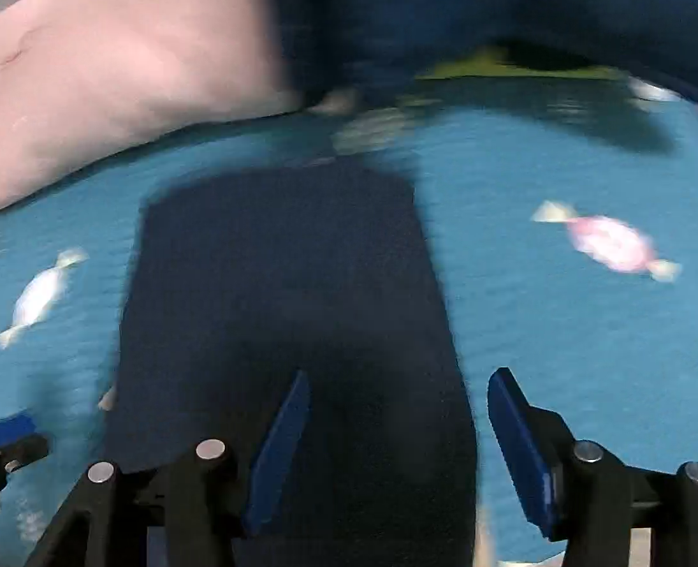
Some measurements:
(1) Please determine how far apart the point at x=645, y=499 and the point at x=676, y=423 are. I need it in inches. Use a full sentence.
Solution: The distance separating the point at x=645, y=499 and the point at x=676, y=423 is roughly 8.0 inches.
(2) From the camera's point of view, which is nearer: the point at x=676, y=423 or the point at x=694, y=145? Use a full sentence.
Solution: Of the point at x=676, y=423 and the point at x=694, y=145, the lower depth value goes to the point at x=676, y=423.
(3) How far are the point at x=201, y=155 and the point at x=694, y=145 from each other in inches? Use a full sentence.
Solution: The point at x=201, y=155 and the point at x=694, y=145 sit about 19.8 inches from each other.
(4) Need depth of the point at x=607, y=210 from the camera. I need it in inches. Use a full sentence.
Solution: The z-distance from the camera to the point at x=607, y=210 is 10.2 inches.
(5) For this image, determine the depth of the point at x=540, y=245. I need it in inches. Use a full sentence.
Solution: The image puts the point at x=540, y=245 at a depth of 10.0 inches.
